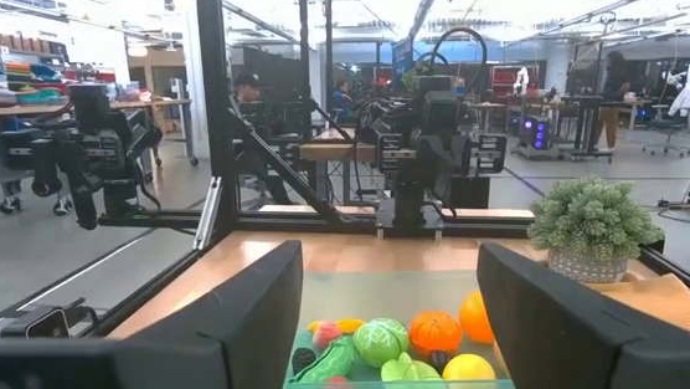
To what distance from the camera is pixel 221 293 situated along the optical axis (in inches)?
2.95

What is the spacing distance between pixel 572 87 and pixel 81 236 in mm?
5527

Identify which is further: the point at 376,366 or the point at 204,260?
the point at 204,260

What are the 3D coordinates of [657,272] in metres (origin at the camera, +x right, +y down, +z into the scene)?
(0.458, 0.115, 0.574)

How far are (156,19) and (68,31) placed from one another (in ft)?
3.178

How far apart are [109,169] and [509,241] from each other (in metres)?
0.767

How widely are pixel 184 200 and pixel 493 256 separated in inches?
149.14

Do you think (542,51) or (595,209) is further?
(542,51)

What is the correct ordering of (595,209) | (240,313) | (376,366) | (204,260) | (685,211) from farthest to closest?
(685,211) → (204,260) → (595,209) → (376,366) → (240,313)

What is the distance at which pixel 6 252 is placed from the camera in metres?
2.998

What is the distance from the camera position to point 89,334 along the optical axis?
451 mm

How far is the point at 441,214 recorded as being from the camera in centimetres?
77.8

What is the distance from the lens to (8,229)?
11.720ft

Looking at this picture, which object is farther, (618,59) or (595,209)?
(618,59)

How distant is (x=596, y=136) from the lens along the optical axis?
4937 mm

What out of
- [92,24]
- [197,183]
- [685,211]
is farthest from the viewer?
[92,24]

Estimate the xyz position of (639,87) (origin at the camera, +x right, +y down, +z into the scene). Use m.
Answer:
(3.599, -1.300, 4.817)

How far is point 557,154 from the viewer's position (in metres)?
5.116

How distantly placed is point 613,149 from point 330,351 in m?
5.856

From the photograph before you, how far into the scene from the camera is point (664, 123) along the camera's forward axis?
15.611 feet

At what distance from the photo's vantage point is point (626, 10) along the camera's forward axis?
4705mm

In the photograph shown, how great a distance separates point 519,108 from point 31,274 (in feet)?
16.796

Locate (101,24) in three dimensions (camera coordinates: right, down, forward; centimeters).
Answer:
(-288.4, -201.0, 479.4)
